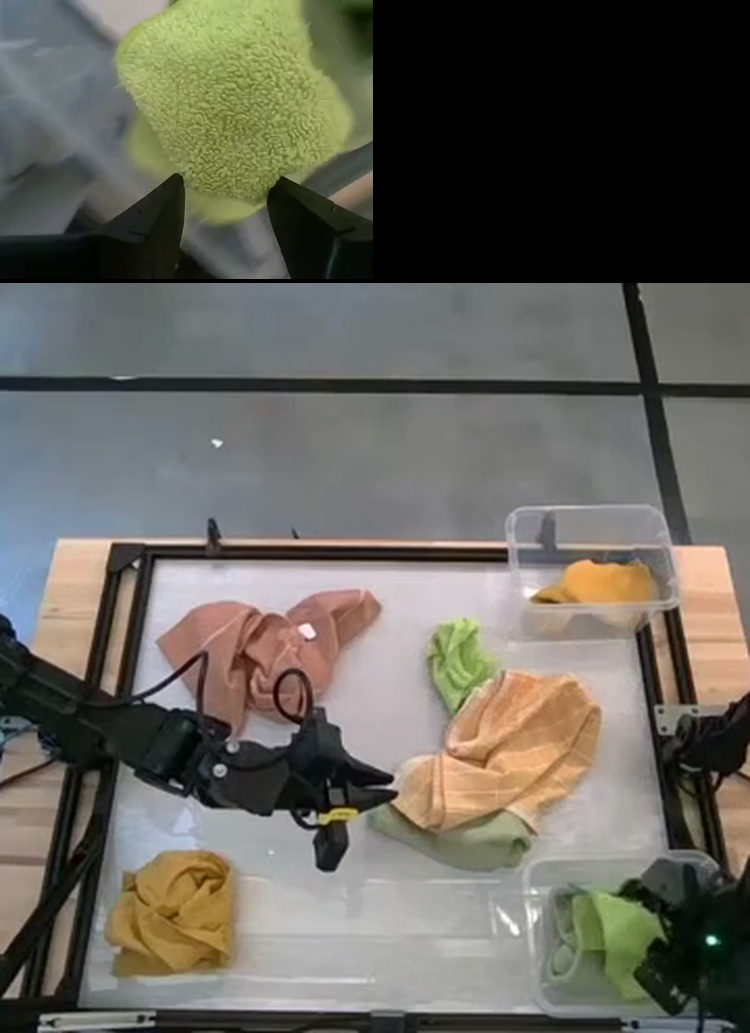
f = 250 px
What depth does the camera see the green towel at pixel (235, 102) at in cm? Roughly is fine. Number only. 9
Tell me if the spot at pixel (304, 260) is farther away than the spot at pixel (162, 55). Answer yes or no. No
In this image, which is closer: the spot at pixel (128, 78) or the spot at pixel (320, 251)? spot at pixel (320, 251)
